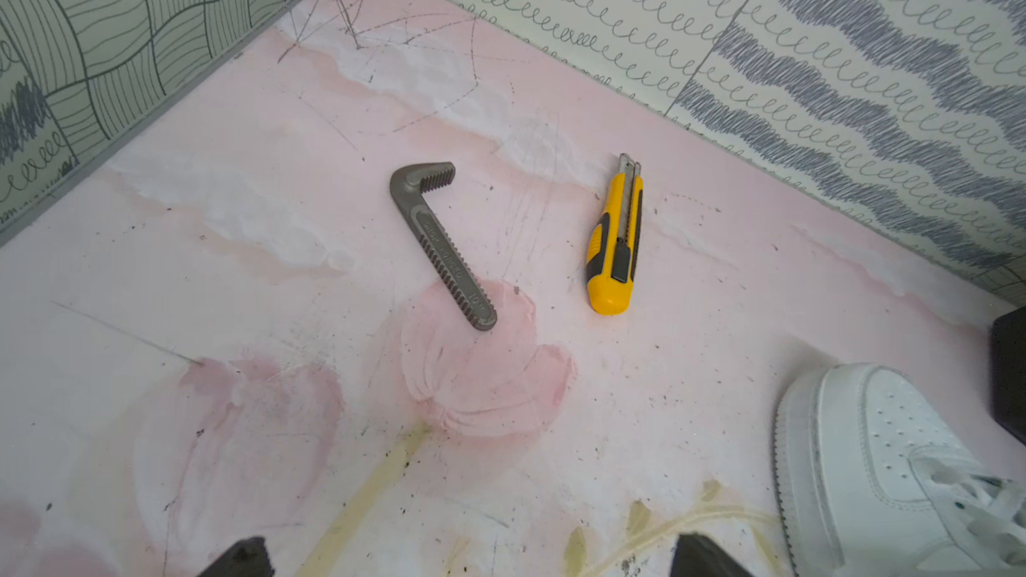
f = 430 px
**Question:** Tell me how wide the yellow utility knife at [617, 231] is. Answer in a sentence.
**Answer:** Width-wise, the yellow utility knife at [617, 231] comes in at 35 millimetres.

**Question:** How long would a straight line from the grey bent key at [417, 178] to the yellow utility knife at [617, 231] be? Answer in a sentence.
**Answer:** The direct distance between the grey bent key at [417, 178] and the yellow utility knife at [617, 231] works out to 150 millimetres.

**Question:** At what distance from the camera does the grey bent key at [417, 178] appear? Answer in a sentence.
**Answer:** The z-distance from the camera to the grey bent key at [417, 178] is 294 millimetres.

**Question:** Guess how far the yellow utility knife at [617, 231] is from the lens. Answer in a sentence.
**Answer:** The estimated depth of the yellow utility knife at [617, 231] from the camera is 320 millimetres.

